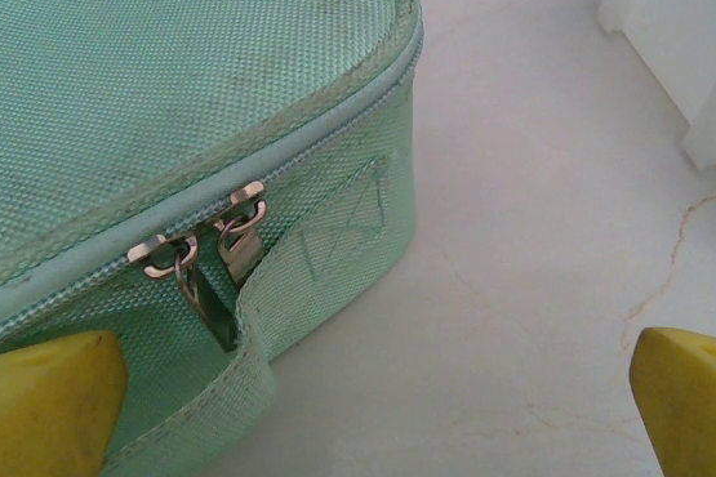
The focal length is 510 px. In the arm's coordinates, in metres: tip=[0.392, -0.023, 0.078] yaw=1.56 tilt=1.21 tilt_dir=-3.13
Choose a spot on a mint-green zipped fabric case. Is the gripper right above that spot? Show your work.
Mint-green zipped fabric case: pixel (147, 53)
Going straight down, the gripper lands at: (391, 453)
Gap right in the picture ≈ -0.054 m
Gap up in the picture ≈ 0.067 m
Picture right, in the arm's axes = (cos(yaw), sin(yaw)) = (cos(1.56), sin(1.56)) = (0.011, 1.000)
Picture up, in the arm's axes = (-sin(yaw), cos(yaw)) = (-1.000, 0.011)
Move = gap right · picture right + gap up · picture up = -0.054 · (0.011, 1.000) + 0.067 · (-1.000, 0.011) = (-0.068, -0.053) m
New position = tip + move = (0.392, -0.023) + (-0.068, -0.053) = (0.324, -0.076) m
Distance to move = √((-0.068)² + (-0.053)²) = 0.086 m
Lined up (within 0.02 m)? 0.086 ≥ 0.02, so no
